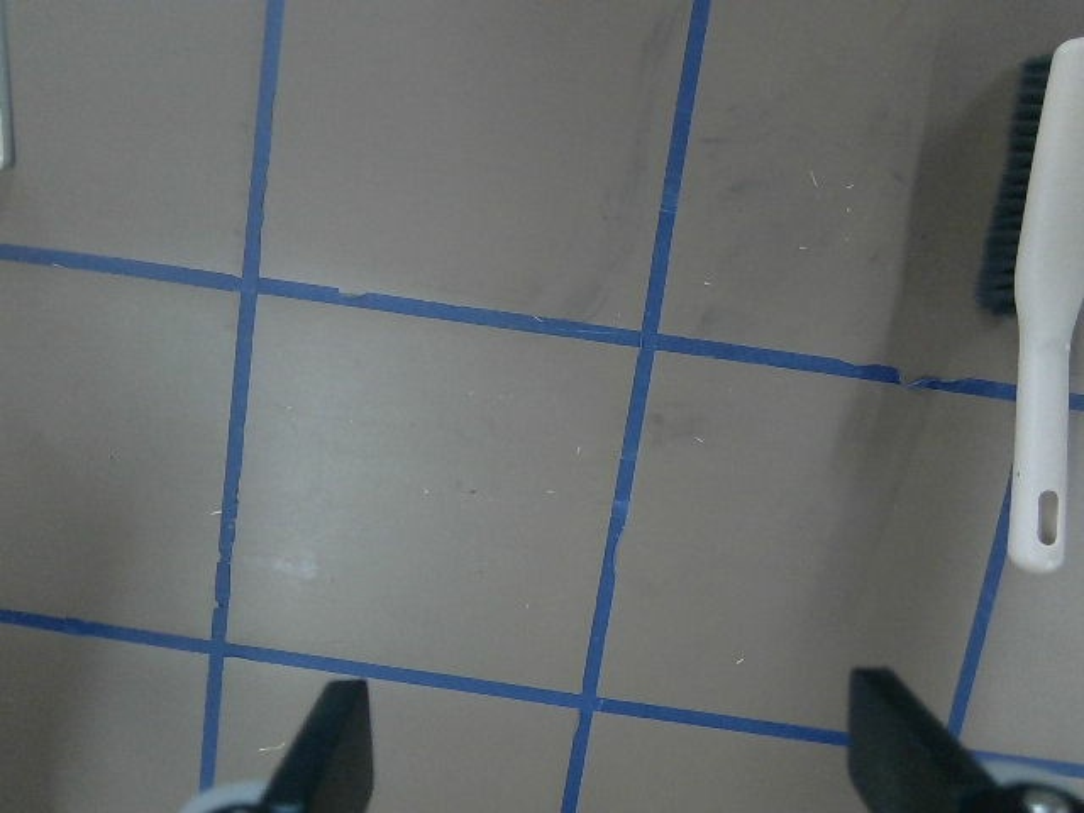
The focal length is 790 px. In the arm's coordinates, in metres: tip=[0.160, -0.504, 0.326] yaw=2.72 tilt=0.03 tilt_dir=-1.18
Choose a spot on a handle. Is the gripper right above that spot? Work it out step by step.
Handle: pixel (1037, 517)
Going straight down, the gripper lands at: (579, 456)
Gap right in the picture: about 0.230 m
Gap up in the picture: about -0.024 m
Picture right, in the arm's axes = (cos(yaw), sin(yaw)) = (cos(2.72), sin(2.72)) = (-0.912, 0.409)
Picture up, in the arm's axes = (-sin(yaw), cos(yaw)) = (-0.409, -0.912)
Move = gap right * picture right + gap up * picture up = 0.230 * (-0.912, 0.409) + (-0.024) * (-0.409, -0.912) = (-0.200, 0.116) m
New position = tip + move = (0.160, -0.504) + (-0.200, 0.116) = (-0.040, -0.388) m
Distance to move = sqrt((-0.200)^2 + 0.116^2) = 0.231 m
Lined up (within 0.02 m)? 0.231 >= 0.02, so no
